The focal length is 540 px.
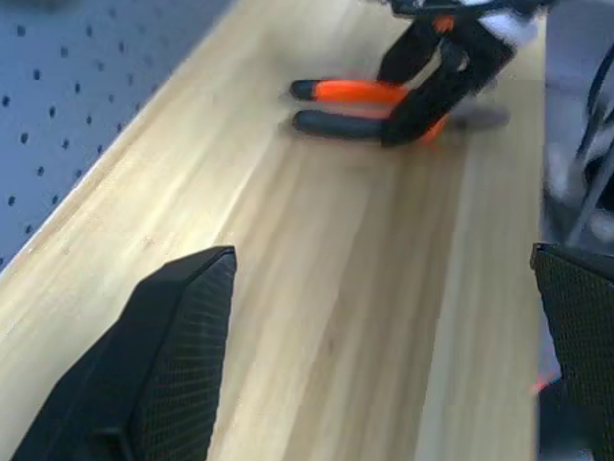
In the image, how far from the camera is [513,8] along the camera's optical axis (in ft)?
0.880

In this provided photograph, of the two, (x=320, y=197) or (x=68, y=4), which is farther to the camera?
(x=320, y=197)

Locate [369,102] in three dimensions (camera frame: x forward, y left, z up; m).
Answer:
(0.384, -0.045, 0.093)

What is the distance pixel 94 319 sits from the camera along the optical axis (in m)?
0.274

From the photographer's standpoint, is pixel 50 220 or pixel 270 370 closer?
pixel 270 370

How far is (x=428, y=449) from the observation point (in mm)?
236

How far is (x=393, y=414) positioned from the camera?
246 millimetres

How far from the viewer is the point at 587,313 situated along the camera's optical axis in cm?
8.2

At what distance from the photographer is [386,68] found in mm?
384

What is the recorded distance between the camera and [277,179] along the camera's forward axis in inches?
13.42

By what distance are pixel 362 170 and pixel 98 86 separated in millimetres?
169

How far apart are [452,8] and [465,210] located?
0.400ft

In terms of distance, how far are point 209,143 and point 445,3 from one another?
17.2cm

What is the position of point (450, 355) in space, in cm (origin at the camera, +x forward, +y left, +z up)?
(26.5, -7.2, -6.3)

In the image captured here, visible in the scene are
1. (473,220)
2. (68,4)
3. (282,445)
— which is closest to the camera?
(282,445)

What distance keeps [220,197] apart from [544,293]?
249 millimetres

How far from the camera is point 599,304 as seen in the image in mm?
78

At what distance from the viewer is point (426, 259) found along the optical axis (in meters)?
0.304

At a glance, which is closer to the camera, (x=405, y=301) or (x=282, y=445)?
(x=282, y=445)

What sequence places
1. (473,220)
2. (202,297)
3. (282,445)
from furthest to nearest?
1. (473,220)
2. (282,445)
3. (202,297)

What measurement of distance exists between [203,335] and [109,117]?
0.292m

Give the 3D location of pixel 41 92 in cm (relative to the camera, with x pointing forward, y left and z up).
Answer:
(28.1, 13.6, 7.1)

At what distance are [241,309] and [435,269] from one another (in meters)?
0.109
